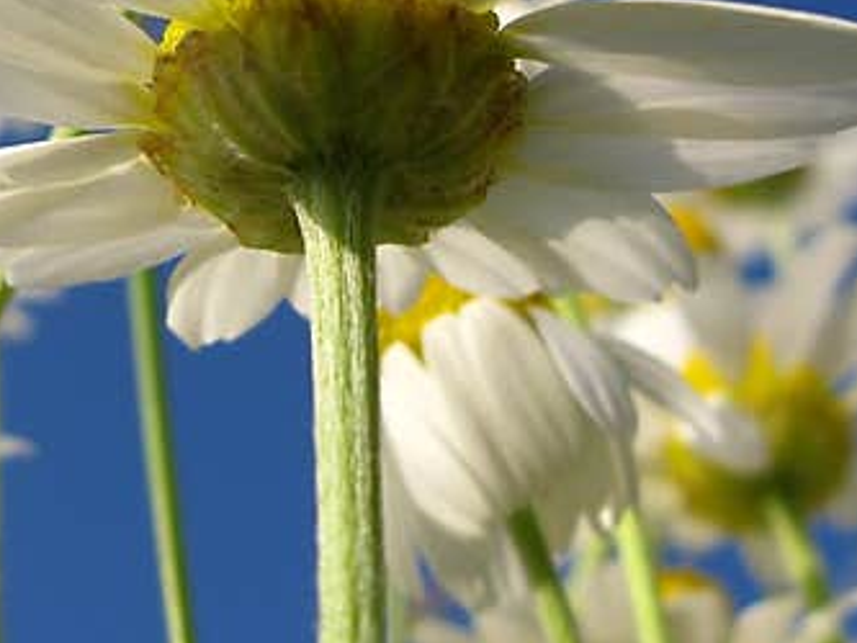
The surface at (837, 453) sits 19.4cm from the camera.
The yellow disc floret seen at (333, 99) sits 11.4cm from the camera.
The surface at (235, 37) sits 11.5cm from the camera.
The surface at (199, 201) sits 11.7cm from the camera.
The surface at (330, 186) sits 11.4cm from the camera.
